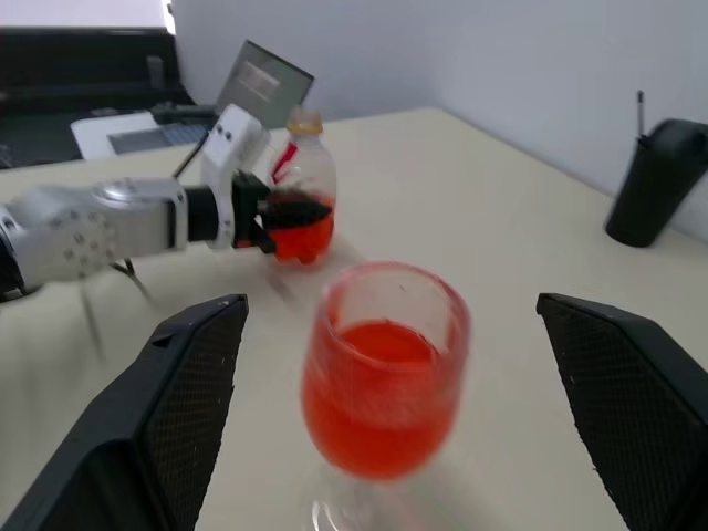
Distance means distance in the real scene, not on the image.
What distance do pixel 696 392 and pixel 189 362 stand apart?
77mm

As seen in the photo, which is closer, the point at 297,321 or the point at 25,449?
the point at 25,449

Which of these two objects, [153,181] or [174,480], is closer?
[174,480]

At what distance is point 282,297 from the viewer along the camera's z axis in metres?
0.41

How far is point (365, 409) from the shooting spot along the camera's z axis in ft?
0.54

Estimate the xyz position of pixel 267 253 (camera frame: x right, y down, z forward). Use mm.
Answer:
(-77, -11, 423)

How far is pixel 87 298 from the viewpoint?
15.42 inches

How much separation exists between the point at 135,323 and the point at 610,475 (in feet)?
1.23

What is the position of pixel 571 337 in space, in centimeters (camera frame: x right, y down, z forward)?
(4.7, 1.5, 9.1)

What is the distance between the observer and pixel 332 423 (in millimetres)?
173

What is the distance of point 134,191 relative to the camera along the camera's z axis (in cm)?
33.6

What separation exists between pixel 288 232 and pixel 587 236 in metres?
0.39

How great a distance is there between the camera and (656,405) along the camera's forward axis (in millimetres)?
66

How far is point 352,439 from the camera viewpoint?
0.17 meters

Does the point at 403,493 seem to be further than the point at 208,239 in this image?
No

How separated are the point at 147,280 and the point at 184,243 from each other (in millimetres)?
73

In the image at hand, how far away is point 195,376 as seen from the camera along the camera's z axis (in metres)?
0.07

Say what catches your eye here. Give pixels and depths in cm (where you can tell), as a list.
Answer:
- glass (382, 365)
- red drink (376, 404): 16.2 cm
